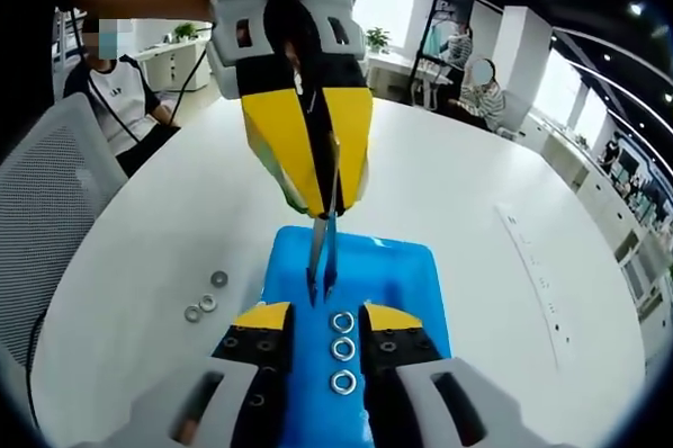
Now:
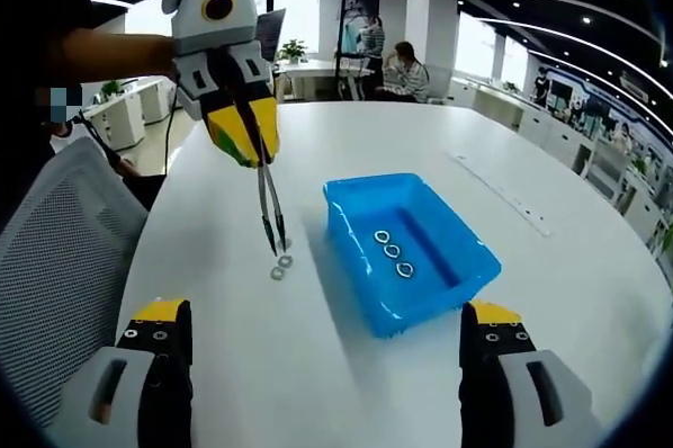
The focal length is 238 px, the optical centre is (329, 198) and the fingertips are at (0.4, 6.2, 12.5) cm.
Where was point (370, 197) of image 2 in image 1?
[365, 262]
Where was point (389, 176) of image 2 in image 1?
[400, 243]
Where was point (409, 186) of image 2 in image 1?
[414, 261]
